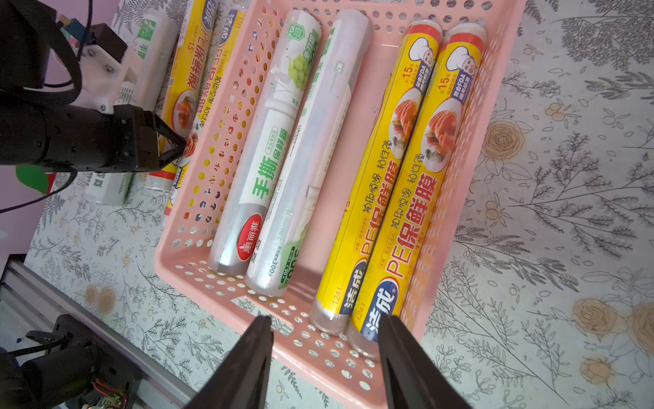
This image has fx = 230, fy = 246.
Find the distance between the pink basket near [318, 355] and the camera. I need it in m.
0.191
Measure how far the pink basket near [318, 355] sits above or below the gripper's centerline in the wrist view. I need it in m.
down: 0.105
The pink basket near [318, 355] sideways from the fingers: how far in m?
left: 0.004
